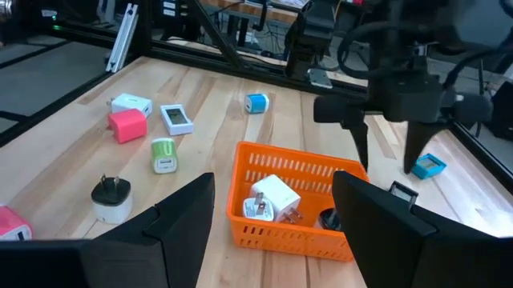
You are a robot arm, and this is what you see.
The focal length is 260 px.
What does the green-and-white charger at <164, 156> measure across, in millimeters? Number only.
29

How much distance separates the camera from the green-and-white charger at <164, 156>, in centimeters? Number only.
30.9

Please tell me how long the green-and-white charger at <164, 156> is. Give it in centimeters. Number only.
4.5

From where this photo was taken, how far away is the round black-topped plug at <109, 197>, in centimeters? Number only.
23.9

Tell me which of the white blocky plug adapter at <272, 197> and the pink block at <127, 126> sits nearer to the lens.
white blocky plug adapter

